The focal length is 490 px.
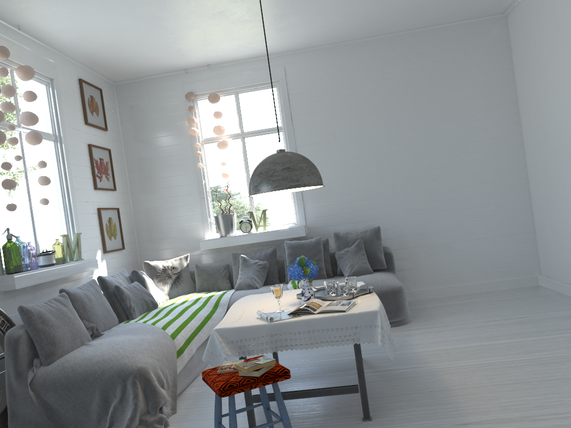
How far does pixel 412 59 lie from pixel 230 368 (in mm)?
5405

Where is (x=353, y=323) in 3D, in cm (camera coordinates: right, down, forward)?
(44, 65, 319)

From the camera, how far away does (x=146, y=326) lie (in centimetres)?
467

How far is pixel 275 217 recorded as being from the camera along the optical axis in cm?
713

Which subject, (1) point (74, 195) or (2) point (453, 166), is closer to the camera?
(1) point (74, 195)

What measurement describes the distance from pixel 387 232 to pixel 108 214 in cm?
377

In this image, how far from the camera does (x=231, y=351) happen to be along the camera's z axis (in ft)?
10.6

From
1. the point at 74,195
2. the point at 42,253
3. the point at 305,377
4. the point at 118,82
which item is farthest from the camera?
the point at 118,82

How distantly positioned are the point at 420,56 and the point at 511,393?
4875 millimetres

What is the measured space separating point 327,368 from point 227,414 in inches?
63.9

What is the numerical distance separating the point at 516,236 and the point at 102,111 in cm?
587

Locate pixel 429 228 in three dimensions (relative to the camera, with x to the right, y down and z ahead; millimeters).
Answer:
(1984, 72, 6830)

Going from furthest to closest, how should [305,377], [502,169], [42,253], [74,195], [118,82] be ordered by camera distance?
[118,82] → [502,169] → [74,195] → [42,253] → [305,377]

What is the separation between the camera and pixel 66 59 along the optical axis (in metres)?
6.00

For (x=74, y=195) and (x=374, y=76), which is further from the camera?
(x=374, y=76)

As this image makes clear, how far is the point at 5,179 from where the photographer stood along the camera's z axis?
4421 mm

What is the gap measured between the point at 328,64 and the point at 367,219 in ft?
7.31

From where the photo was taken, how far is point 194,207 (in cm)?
718

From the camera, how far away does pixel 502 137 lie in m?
6.69

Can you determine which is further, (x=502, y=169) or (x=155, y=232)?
(x=155, y=232)

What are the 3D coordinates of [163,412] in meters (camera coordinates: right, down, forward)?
(-0.91, 1.41, 3.67)

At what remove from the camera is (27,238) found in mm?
4890

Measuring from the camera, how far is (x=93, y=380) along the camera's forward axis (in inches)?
143
